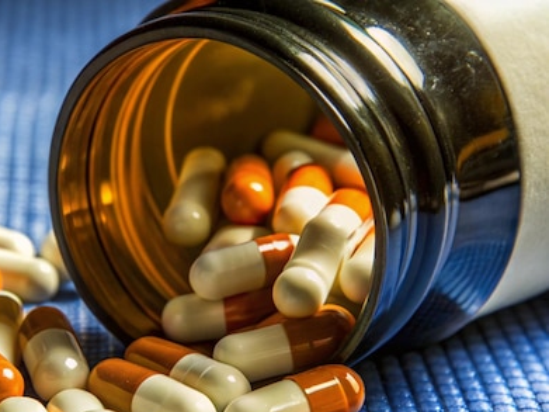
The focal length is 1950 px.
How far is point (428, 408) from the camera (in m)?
0.256
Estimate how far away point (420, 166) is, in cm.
23.9
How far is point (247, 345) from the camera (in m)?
0.255
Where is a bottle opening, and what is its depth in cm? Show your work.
Pixel: (150, 165)
Opposite edges: (83, 297), (229, 44)
Size in pixels = sqrt((229 - 83)^2 + (297 - 44)^2) = 292 px
Actual size ≈ 4.2 cm
Depth = focal length * actual size / size in pixels = 1950 * 4.2 / 292 = 28.0 cm
